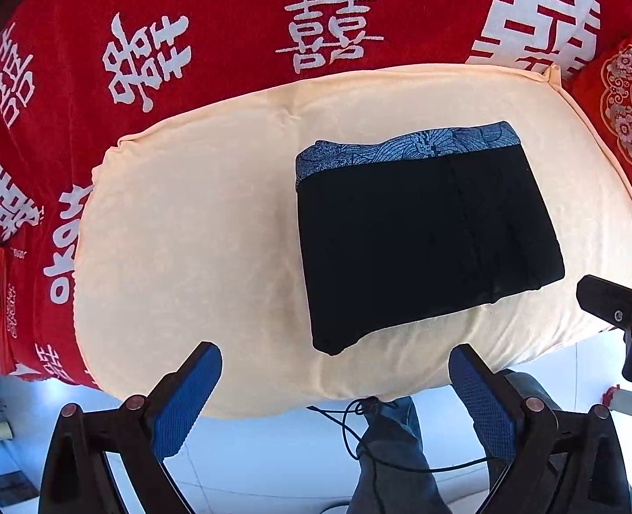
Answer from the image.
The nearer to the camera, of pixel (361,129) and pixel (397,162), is pixel (397,162).
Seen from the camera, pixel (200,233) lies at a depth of fifty-five centimetres.
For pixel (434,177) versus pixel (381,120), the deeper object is pixel (381,120).
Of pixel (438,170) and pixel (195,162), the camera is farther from pixel (195,162).
